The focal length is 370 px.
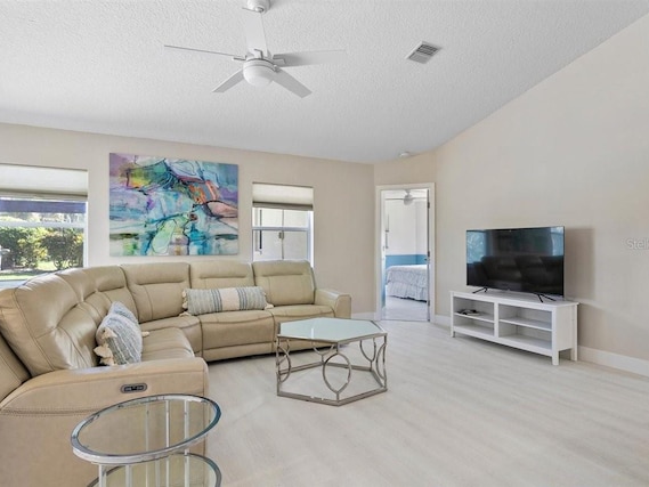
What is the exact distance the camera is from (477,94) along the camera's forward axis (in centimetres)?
416

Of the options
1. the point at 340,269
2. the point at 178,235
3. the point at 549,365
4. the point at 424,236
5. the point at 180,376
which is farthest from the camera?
the point at 424,236

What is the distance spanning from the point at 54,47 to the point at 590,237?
16.6 ft

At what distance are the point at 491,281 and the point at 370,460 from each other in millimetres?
3111

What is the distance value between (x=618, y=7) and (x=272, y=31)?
2944mm

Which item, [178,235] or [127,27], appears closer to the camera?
[127,27]

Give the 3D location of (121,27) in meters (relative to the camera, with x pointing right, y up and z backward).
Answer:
(-1.47, 1.56, -2.64)

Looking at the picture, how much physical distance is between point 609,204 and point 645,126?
74cm

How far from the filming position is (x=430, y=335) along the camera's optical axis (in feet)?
15.8

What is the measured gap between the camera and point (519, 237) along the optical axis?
4160 mm

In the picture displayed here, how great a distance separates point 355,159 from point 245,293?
2.75 meters

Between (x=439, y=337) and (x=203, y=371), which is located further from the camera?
(x=439, y=337)

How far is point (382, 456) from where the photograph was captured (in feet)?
6.82

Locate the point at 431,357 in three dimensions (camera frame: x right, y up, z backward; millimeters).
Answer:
(1135, -1208, -3905)

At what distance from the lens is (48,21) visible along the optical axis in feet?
8.21

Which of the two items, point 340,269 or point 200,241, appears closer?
point 200,241

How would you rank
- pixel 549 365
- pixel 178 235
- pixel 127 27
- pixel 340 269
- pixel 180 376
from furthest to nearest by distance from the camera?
pixel 340 269 > pixel 178 235 > pixel 549 365 > pixel 127 27 > pixel 180 376

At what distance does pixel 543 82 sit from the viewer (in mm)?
4136

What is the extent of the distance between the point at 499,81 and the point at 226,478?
4.34m

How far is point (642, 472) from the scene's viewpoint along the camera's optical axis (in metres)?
1.93

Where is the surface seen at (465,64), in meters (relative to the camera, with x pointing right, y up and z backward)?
(1.36, 1.72, -3.54)

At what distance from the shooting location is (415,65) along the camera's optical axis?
3.46 meters

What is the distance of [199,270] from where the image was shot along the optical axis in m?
4.28
